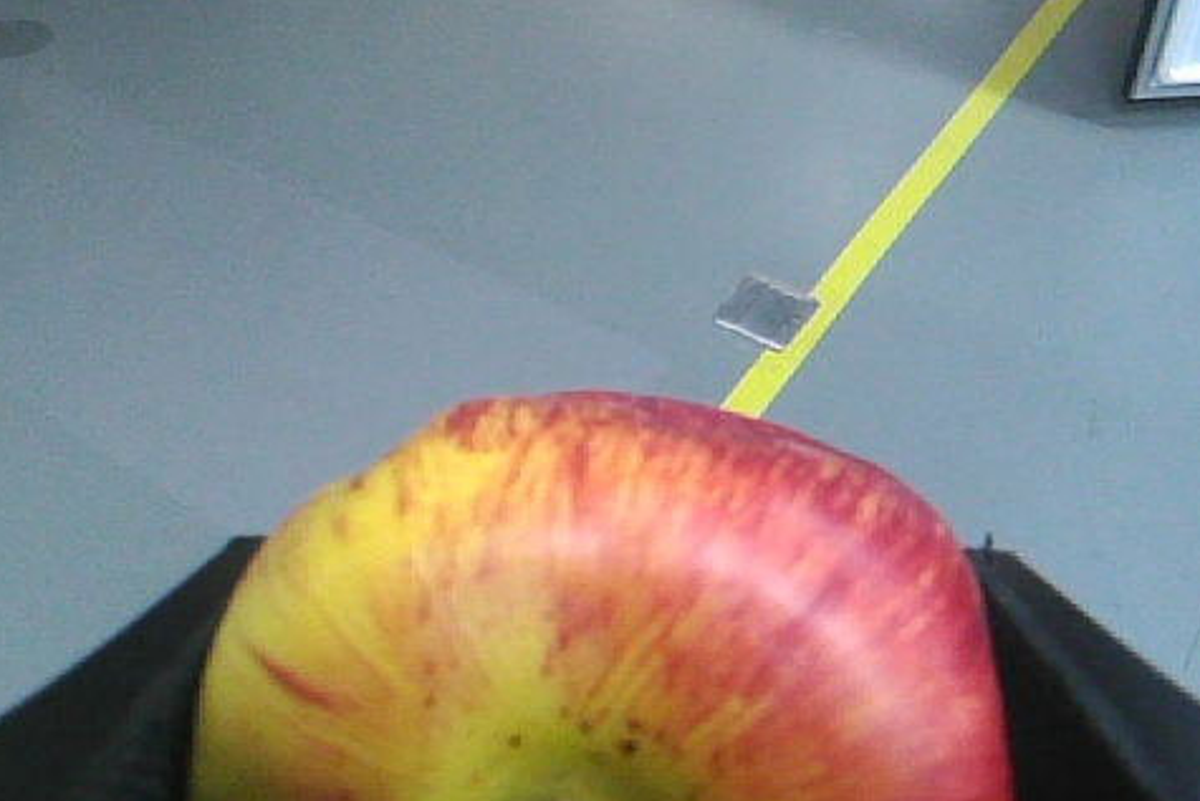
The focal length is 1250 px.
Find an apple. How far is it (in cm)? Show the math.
Position in the image: (617, 678)
Opposite edges: (203, 679), (996, 679)
Size in the image = 996 - 203 = 793 px
True size ≈ 6.1 cm
Depth = focal length * true size / size in the image = 1250 * 6.1 / 793 = 9.6 cm
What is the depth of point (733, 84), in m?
2.164
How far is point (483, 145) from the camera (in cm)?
209.5
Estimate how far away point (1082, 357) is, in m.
1.684
